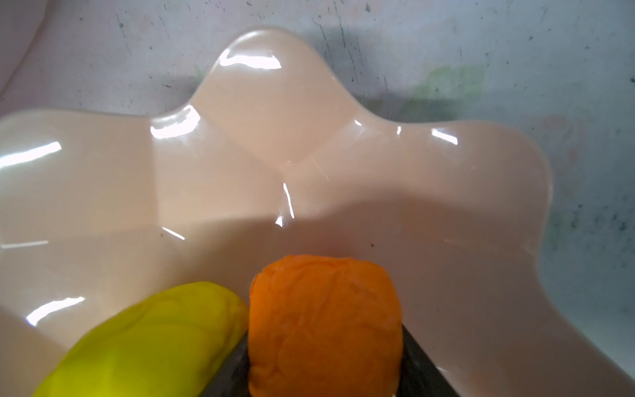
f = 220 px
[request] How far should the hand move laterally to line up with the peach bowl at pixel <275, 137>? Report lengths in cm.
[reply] I'd say 2.4 cm left.
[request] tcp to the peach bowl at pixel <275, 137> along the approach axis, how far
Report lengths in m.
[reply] Around 0.054 m to go.
